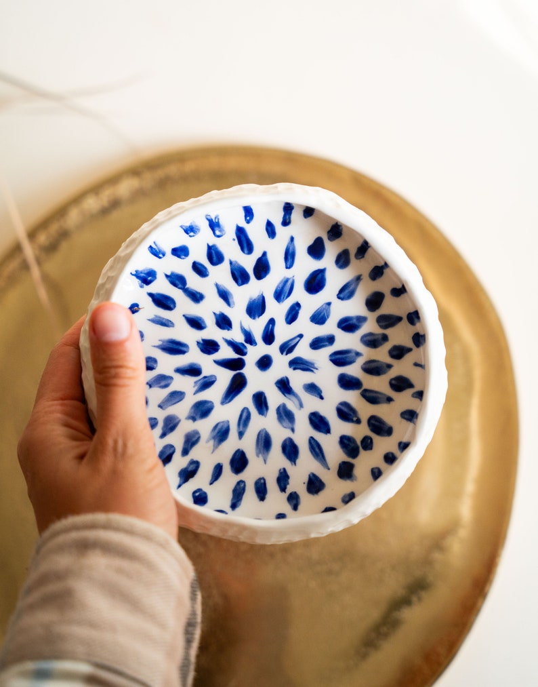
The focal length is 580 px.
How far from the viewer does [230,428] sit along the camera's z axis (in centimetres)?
31

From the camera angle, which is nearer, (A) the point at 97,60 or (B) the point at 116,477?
(B) the point at 116,477

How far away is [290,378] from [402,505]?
0.54 ft

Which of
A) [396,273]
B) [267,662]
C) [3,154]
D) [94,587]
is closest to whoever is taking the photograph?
[94,587]

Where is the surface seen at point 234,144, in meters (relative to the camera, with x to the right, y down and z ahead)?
(-0.03, -0.16, 0.45)

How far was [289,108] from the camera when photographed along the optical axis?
1.58 ft

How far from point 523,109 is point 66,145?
0.39 metres

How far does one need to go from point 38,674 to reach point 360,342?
21 cm

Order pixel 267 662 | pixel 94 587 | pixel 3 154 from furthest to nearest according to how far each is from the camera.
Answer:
pixel 3 154 → pixel 267 662 → pixel 94 587

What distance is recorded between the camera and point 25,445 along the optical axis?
32 centimetres

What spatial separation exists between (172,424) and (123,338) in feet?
0.23

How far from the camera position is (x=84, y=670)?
0.23 m

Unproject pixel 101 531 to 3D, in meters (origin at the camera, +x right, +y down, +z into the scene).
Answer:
(-0.07, 0.08, 0.26)

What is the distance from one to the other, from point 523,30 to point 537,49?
2 centimetres

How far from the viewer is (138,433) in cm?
27

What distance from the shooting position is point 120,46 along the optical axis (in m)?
0.49

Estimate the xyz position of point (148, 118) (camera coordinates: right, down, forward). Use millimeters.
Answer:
(-100, -185, 476)

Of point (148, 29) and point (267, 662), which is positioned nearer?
point (267, 662)

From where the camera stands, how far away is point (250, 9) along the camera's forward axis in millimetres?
488

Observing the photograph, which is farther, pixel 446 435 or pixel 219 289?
pixel 446 435

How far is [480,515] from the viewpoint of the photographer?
0.42 metres

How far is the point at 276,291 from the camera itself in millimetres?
311

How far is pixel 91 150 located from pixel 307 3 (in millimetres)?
222
